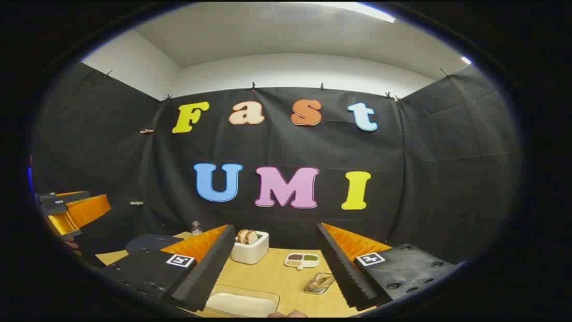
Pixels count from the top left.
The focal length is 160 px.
(1) Next, the distance between pixel (x=282, y=104) and pixel (x=177, y=192). Report lengths in meters.
Solution: 0.968
(2) I'd like the distance from the camera to pixel (x=381, y=150). Report lengths in meters.
Solution: 0.848
(3) Pixel (x=185, y=218) — depth, in meters?
Solution: 0.844
